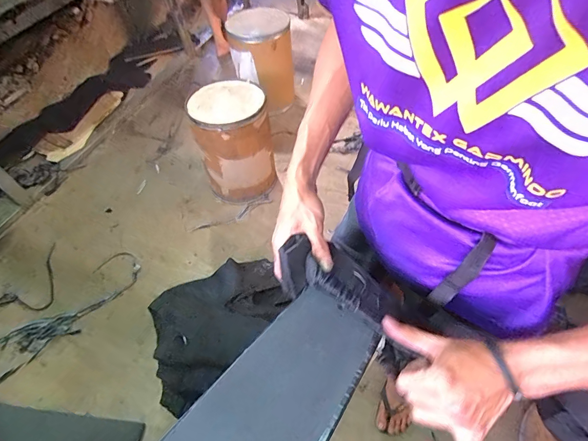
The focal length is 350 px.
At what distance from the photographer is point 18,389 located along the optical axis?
1227 millimetres

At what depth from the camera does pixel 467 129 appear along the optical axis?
246 millimetres

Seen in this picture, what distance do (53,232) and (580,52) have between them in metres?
1.99

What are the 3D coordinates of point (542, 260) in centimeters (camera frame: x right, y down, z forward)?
(26.4, 4.3, 37.3)

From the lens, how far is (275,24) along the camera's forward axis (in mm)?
1775

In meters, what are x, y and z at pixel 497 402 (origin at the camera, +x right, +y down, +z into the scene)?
(0.203, 0.182, 0.351)

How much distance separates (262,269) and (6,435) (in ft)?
3.18

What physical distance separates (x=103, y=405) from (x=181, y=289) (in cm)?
49.7

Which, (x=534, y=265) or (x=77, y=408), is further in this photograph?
(x=77, y=408)

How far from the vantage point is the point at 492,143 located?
0.24 metres

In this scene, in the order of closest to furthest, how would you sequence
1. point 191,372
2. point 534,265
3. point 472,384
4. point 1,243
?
point 472,384
point 534,265
point 191,372
point 1,243

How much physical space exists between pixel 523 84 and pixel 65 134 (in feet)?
7.53

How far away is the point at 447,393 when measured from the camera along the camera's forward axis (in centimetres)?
34.1

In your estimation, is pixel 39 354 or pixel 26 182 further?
pixel 26 182

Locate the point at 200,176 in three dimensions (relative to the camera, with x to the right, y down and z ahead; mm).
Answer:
(-487, -229, 1820)

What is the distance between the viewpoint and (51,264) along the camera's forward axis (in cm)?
158.0

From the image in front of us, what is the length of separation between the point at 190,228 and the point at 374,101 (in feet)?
4.85

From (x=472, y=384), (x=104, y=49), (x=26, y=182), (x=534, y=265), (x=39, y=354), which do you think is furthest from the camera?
(x=104, y=49)

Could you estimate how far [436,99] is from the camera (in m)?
0.25

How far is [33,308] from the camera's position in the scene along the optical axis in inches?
57.34

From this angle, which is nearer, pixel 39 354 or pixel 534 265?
pixel 534 265

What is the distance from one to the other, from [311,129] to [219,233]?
122.3 cm

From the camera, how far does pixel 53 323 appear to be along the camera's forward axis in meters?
1.41
